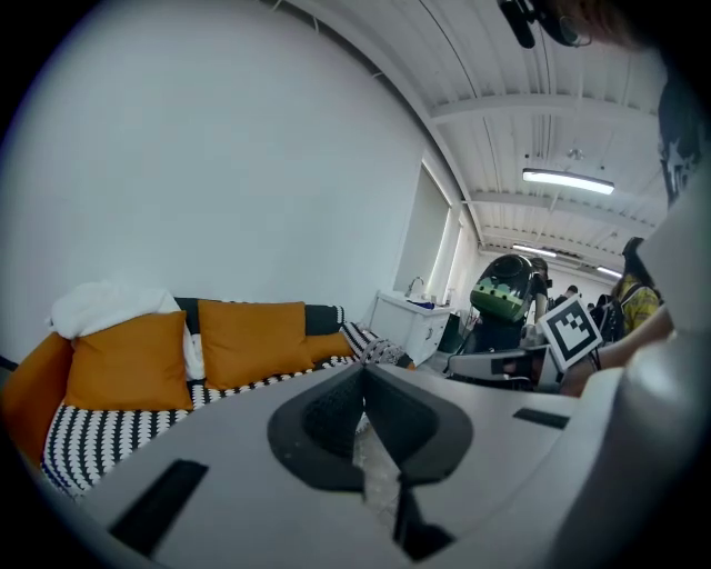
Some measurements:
depth from camera for the spot at pixel (406, 161)
=> Looks like 56.7 inches.
depth from camera for the spot at pixel (283, 201)
=> Looks like 32.6 inches.
depth from camera for the spot at pixel (406, 408)
=> Looks like 2.7 inches.
depth from camera for the spot at pixel (289, 179)
=> Looks like 31.9 inches.
depth from camera for the spot at pixel (311, 300)
=> Looks like 43.3 inches.
